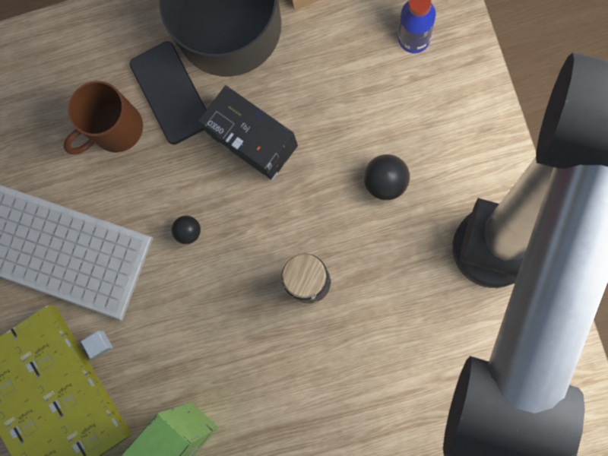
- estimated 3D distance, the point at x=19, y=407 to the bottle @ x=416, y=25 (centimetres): 78
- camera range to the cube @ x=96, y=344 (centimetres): 115
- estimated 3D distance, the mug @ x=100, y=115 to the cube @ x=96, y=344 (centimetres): 35
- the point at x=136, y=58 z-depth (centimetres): 123
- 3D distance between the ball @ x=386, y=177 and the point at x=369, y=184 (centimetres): 3
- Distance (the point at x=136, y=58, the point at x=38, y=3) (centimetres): 102
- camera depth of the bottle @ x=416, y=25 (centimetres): 111
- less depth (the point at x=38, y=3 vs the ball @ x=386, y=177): ball @ x=386, y=177
